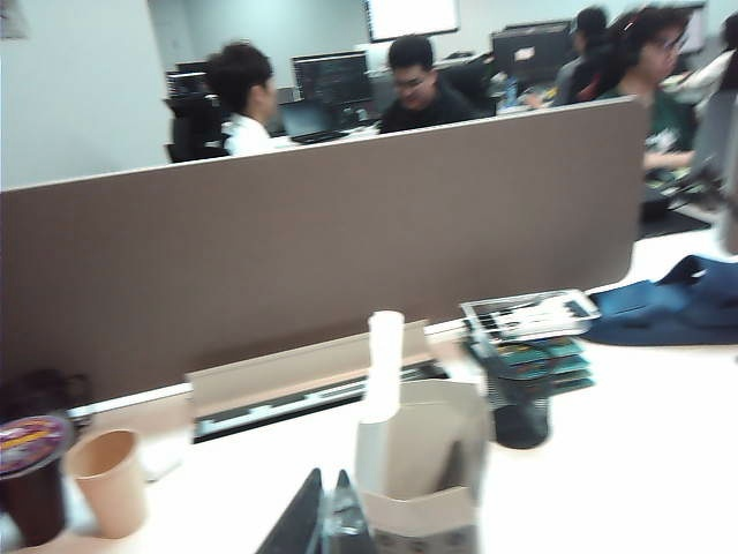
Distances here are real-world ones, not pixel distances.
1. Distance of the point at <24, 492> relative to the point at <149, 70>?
About 2104 mm.
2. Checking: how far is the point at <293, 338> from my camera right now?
Depth: 829 mm.
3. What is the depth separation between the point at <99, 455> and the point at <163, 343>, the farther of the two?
It's 199 mm deeper.
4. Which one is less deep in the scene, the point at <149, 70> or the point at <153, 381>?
It's the point at <153, 381>.
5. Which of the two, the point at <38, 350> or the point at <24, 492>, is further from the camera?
It's the point at <38, 350>.
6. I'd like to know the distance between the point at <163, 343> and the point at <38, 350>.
Roughly 160 mm.
